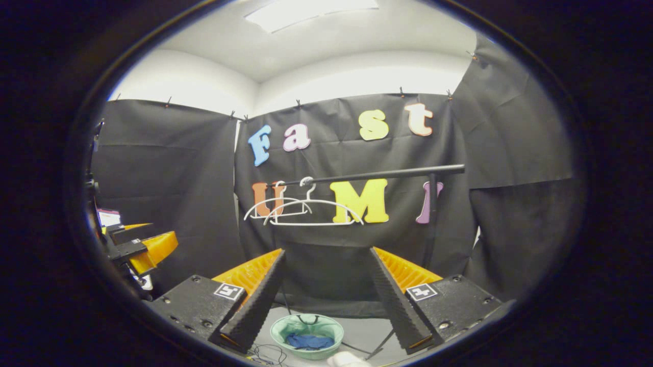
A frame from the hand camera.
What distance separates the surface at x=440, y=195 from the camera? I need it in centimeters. 83.2 centimeters
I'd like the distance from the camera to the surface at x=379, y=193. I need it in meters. 0.936 meters
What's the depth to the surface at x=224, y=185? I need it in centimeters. 110.3 centimeters
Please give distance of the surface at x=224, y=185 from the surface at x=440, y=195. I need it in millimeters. 1533 millimeters
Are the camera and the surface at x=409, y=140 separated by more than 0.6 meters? Yes
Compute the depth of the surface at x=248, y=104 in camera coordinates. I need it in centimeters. 156.6 centimeters
